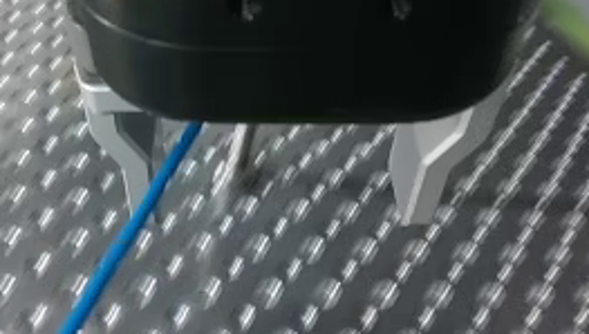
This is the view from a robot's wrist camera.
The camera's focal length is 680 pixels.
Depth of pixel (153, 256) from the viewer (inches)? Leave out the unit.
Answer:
8.3
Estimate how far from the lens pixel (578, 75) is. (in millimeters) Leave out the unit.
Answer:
421
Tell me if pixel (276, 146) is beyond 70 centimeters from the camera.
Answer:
no
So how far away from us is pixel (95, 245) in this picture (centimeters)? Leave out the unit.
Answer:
20.7
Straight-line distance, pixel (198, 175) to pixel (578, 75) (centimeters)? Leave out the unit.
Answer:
27.2
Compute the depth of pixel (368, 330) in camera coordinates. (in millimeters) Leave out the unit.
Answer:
210
